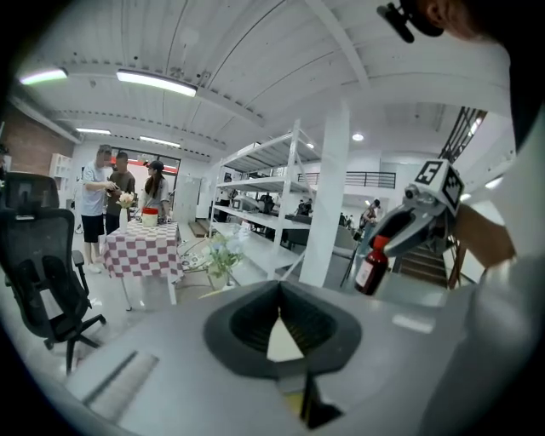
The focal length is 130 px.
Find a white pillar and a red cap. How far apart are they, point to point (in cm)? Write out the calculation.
White pillar: at (328, 203), depth ≈ 126.5 cm
Red cap: at (381, 241), depth ≈ 17.1 cm
Gap across the image ≈ 41.4 cm
Depth gap = 126.5 − 17.1 = 109.4 cm
Distance = √(gap across the image² + depth gap²) = √(41.4² + 109.4²) = 117.0 cm
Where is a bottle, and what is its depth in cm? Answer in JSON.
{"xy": [373, 266], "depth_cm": 15.8}
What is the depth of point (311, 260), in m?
1.33
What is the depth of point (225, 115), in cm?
213.7
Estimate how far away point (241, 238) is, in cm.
195.3
